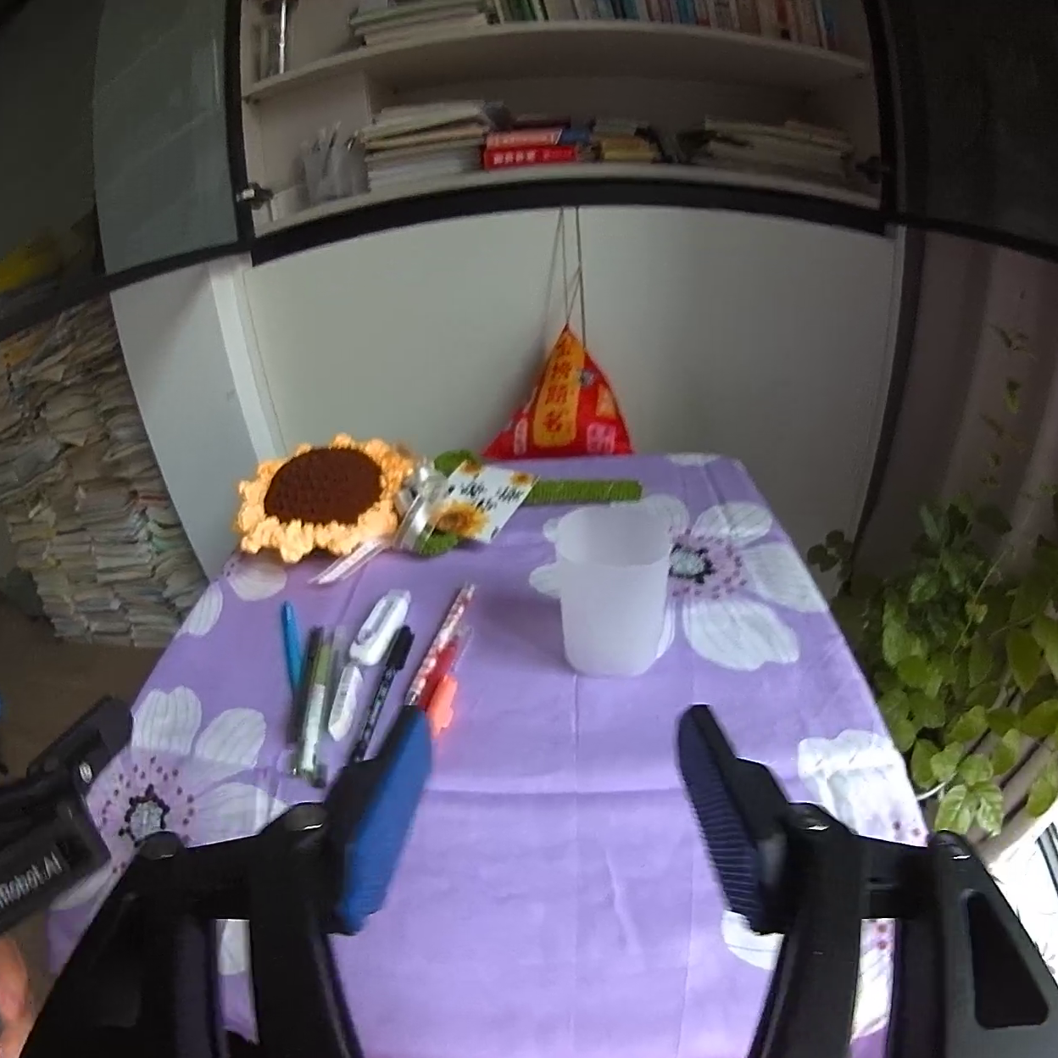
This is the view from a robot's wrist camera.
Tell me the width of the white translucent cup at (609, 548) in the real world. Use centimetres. 6.5
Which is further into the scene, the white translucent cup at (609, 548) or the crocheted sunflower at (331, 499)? crocheted sunflower
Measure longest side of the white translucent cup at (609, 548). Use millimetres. 114
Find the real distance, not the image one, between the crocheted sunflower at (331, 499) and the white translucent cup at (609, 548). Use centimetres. 27.9
